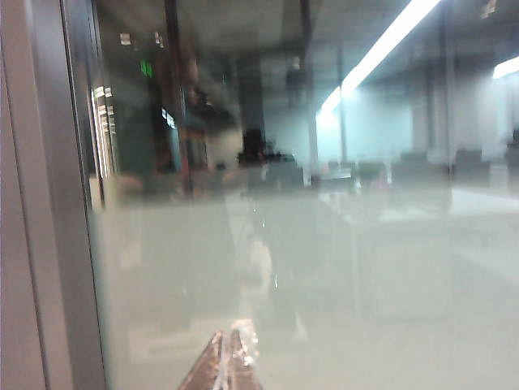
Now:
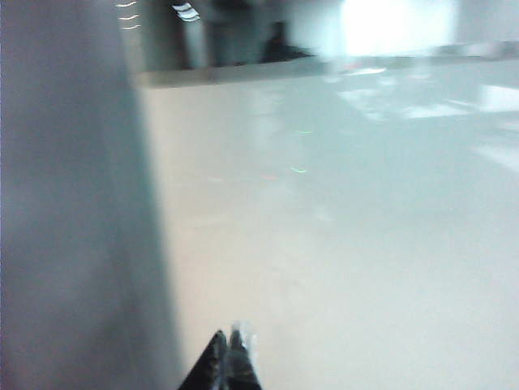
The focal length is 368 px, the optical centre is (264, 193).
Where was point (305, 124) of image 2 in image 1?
[279, 227]
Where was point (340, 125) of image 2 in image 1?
[316, 227]
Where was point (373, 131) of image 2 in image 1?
[349, 233]
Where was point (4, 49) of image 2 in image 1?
out of view
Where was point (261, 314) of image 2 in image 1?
out of view
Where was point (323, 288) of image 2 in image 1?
out of view
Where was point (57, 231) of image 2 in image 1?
out of view
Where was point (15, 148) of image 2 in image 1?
out of view
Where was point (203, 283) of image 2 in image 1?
out of view
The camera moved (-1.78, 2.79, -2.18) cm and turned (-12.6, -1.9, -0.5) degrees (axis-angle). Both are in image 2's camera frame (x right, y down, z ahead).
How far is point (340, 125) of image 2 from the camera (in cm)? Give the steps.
In image 1: (316, 227)
Lens distortion: small
Corrected for the turn = (316, 227) rotated by (12.6, 1.9, 0.5) degrees = (329, 146)
Shift in y = 146 - 125 = 21 px
Pixels from centre = 146 - 193 = -47 px
Depth = (focal length · move down - pixels from centre · move ahead) / shift = (368 · 2.79 - (-47) · (-2.18)) / 21 = (1026.72 - 102.46) / 21 = 924.26 / 21 = 44.0 cm
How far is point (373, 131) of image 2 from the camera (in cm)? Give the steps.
In image 1: (349, 233)
Lens distortion: small
Corrected for the turn = (349, 233) rotated by (12.6, 1.9, 0.5) degrees = (362, 153)
Shift in y = 153 - 131 = 22 px
Pixels from centre = 153 - 193 = -40 px
Depth = (focal length · move down - pixels from centre · move ahead) / shift = (368 · 2.79 - (-40) · (-2.18)) / 22 = (1026.72 - 87.2) / 22 = 939.52 / 22 = 42.7 cm
